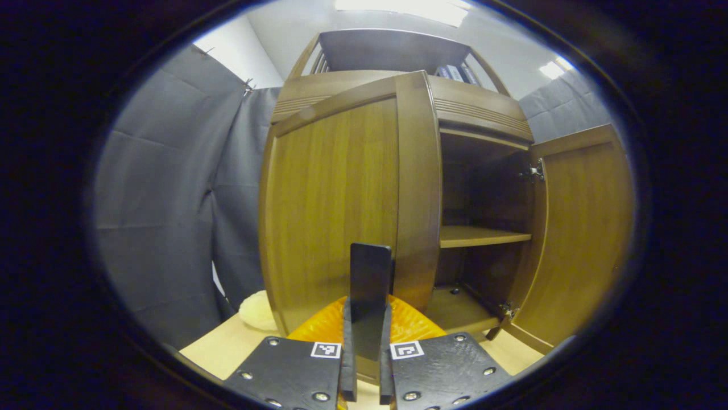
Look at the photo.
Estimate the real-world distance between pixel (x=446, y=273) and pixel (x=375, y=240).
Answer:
28.1 cm
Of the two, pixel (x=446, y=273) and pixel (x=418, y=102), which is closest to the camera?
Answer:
Pixel (x=418, y=102)
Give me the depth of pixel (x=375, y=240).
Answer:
10.5 cm
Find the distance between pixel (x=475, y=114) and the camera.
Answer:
12.5 cm
